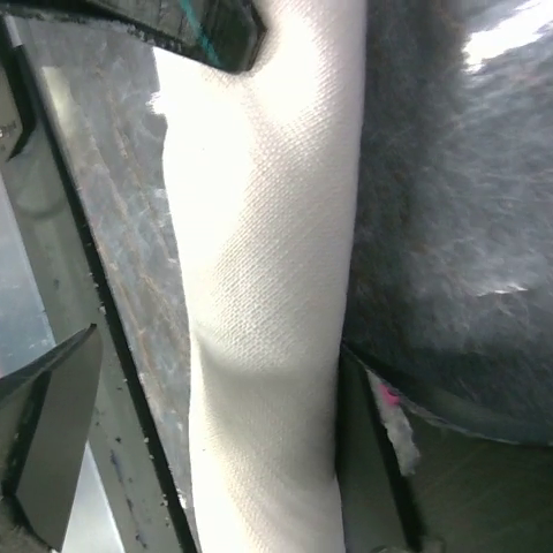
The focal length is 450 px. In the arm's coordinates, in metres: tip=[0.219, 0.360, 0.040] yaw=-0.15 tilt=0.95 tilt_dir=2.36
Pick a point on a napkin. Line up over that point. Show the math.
Napkin: at (266, 265)
Where the gripper would land: (270, 312)
Offset right in the image ≈ 0.033 m
Offset up in the image ≈ 0.037 m
Image right, in the arm's axes = (cos(yaw), sin(yaw)) = (cos(-0.15), sin(-0.15)) = (0.989, -0.149)
Image up, in the arm's axes = (-sin(yaw), cos(yaw)) = (0.149, 0.989)
Move = offset right × image right + offset up × image up = 0.033 × (0.989, -0.149) + 0.037 × (0.149, 0.989) = (0.038, 0.032) m
New position = tip + move = (0.219, 0.360) + (0.038, 0.032) = (0.257, 0.392) m
Length of the move = √(0.038² + 0.032²) = 0.050 m
Lined up already (within 0.02 m)? 0.050 ≥ 0.02, so no
